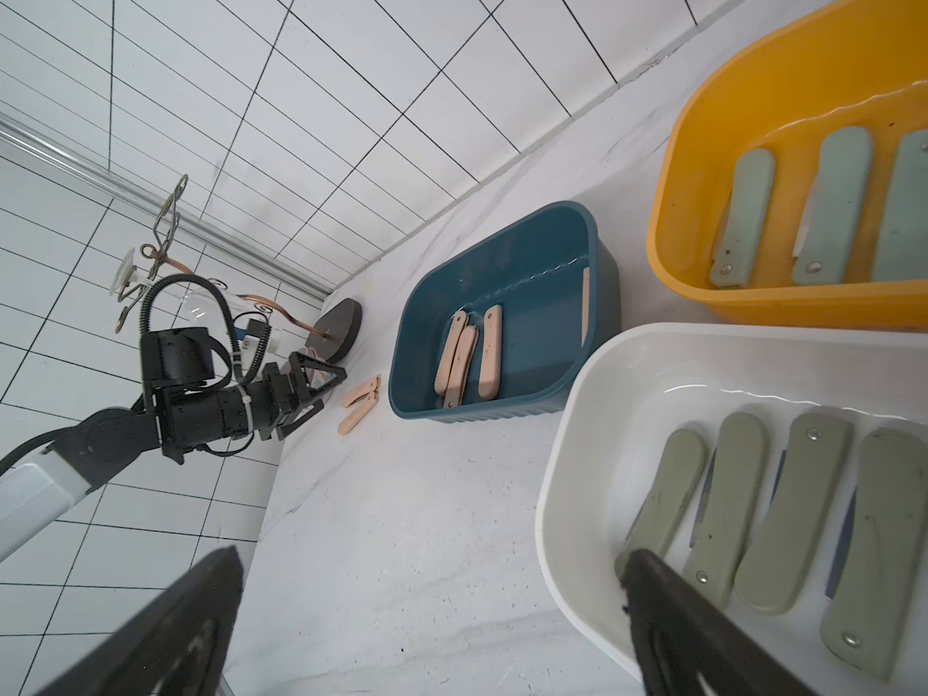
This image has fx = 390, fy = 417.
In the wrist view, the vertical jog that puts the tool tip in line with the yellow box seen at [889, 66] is 122 mm up.
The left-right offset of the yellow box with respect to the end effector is 256 mm to the right.
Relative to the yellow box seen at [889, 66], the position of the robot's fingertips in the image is lower.
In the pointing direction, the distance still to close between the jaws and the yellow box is 201 mm.
